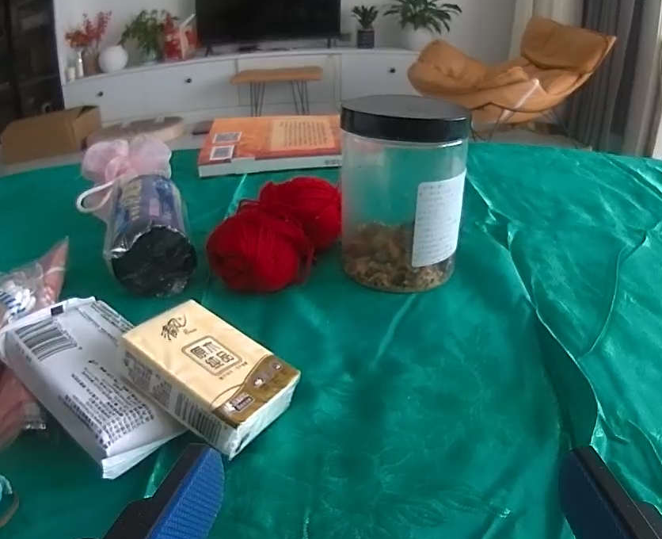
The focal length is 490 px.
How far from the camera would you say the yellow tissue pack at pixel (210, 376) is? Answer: Roughly 8.2 in.
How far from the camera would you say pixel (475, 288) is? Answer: Roughly 13.0 in.
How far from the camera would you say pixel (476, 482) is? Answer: Roughly 7.7 in.
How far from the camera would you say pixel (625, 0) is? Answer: Roughly 73.8 in.
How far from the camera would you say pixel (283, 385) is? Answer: Roughly 8.9 in.
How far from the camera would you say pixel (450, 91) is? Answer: Roughly 74.9 in.
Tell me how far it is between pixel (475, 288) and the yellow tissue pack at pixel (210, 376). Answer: Approximately 7.8 in.
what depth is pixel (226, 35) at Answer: The camera is 105.6 in from pixel (226, 35).
